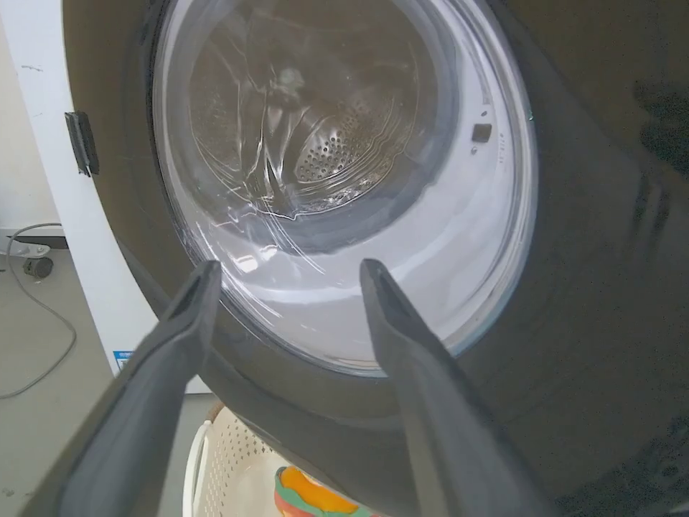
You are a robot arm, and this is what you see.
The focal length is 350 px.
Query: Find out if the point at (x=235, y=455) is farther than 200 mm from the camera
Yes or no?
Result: Yes
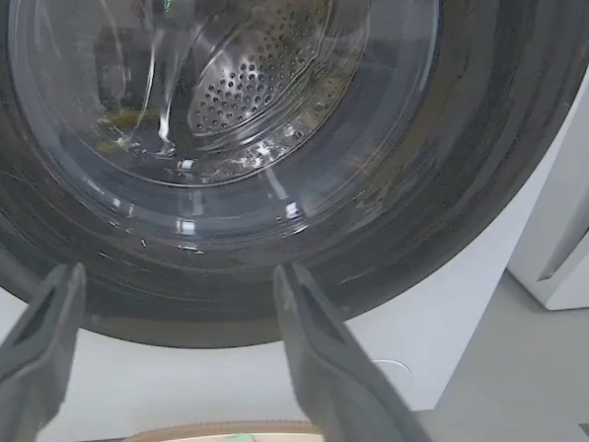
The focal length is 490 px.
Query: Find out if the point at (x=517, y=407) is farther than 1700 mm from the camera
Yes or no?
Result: No
